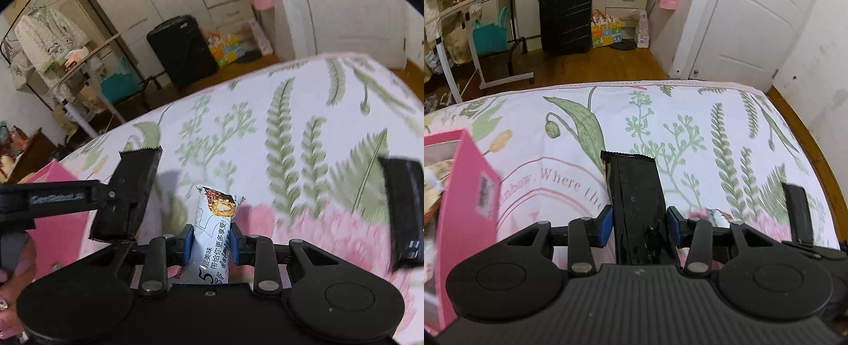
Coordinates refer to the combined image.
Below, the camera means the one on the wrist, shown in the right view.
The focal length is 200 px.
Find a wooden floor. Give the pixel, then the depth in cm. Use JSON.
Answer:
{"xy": [596, 63], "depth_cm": 121.5}

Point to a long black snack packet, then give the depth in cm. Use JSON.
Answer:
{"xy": [636, 196], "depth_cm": 16.2}

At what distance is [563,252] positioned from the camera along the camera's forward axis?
0.20m

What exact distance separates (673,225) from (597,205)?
0.432 ft

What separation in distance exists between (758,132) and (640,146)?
0.871ft

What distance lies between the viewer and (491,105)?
0.31 m

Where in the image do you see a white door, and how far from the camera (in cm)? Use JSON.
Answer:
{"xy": [742, 39], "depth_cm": 101.2}

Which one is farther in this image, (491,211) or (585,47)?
(585,47)

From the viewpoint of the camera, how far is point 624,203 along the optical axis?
15.4cm

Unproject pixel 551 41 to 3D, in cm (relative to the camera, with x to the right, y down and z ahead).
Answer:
(-60.9, -86.9, 108.4)

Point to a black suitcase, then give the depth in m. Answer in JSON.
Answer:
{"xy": [564, 23], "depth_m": 1.006}

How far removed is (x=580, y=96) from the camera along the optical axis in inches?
13.60

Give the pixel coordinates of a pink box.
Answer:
(467,201)

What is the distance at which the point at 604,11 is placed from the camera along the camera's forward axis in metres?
1.20

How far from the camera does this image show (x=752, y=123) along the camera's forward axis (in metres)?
0.37

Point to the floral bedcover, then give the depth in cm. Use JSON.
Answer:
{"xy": [689, 112], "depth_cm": 35.9}

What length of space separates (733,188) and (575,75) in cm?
115.9

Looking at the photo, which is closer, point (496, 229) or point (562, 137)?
point (496, 229)

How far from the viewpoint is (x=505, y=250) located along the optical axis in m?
0.06

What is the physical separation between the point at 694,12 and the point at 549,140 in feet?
3.66

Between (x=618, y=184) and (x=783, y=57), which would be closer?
(x=618, y=184)

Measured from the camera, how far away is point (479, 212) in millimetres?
161

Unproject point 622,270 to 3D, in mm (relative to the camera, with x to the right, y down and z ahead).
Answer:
(-5, 36, 62)
